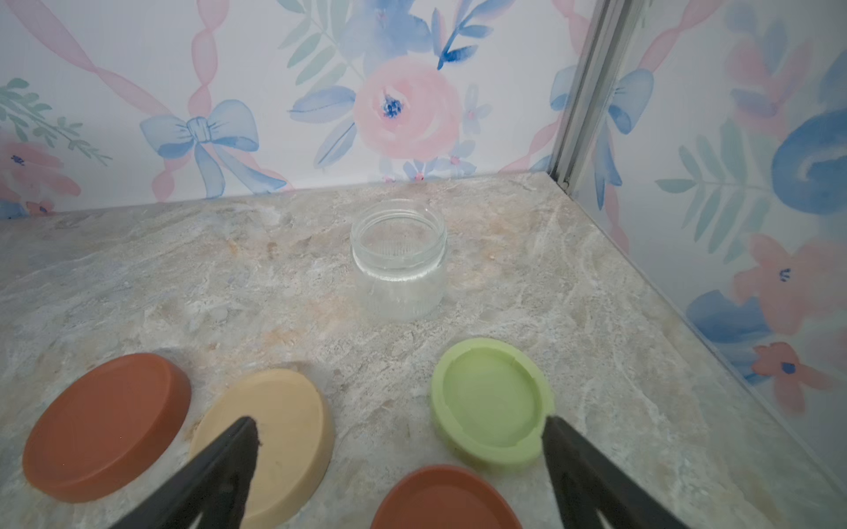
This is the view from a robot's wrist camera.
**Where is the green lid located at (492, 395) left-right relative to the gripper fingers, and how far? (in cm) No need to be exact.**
6 cm to the right, roughly.

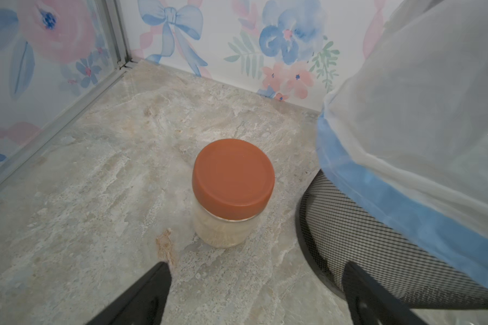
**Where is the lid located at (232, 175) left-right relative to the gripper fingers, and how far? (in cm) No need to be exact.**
2 cm to the left, roughly.

